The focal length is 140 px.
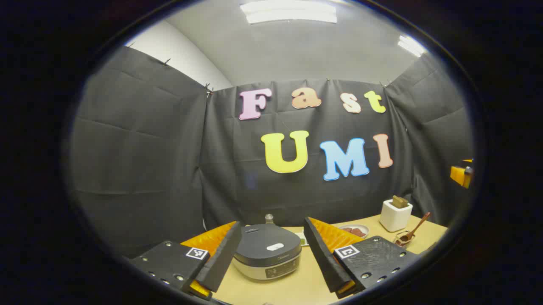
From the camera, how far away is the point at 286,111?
1073mm

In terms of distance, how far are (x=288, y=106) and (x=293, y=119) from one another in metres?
0.157

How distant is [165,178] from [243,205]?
61.2cm

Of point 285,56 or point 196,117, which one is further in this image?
point 285,56

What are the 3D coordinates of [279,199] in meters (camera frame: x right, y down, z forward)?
(0.059, 0.379, 0.919)

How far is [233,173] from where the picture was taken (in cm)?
100.2

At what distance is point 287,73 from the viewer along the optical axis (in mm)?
2441

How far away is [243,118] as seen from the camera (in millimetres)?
1113

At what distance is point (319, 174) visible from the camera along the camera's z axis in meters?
0.917

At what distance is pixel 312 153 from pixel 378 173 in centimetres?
59.6

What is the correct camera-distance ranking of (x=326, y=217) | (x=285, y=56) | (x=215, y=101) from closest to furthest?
(x=326, y=217) → (x=215, y=101) → (x=285, y=56)

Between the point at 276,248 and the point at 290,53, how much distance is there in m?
2.868

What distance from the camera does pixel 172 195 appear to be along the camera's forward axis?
0.701 m

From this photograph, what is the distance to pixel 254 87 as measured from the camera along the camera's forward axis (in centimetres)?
119.8

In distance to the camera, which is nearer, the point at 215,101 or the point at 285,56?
the point at 215,101

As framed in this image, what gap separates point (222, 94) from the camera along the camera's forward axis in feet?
4.003

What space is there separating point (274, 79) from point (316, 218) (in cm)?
313.4

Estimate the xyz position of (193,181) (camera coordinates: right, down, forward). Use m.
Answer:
(-0.619, 0.256, 0.930)

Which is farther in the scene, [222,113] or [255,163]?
[222,113]

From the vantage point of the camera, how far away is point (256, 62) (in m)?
2.137

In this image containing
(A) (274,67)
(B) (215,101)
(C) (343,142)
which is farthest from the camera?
(A) (274,67)

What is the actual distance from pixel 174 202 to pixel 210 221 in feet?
1.279

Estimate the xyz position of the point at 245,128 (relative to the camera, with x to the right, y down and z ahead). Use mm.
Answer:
(-211, -231, 1083)
